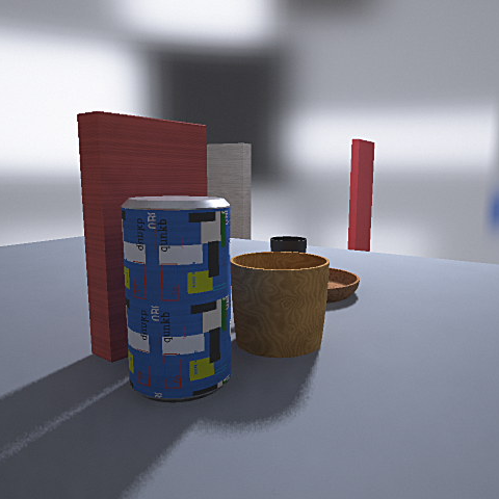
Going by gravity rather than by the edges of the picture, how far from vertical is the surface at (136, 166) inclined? 0°.
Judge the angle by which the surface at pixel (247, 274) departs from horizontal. 89°.
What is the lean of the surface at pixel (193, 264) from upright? 0°.
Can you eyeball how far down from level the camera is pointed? 10°.
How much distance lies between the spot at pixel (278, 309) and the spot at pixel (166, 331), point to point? 94 mm.
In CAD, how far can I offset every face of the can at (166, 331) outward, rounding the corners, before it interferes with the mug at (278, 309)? 26 mm.
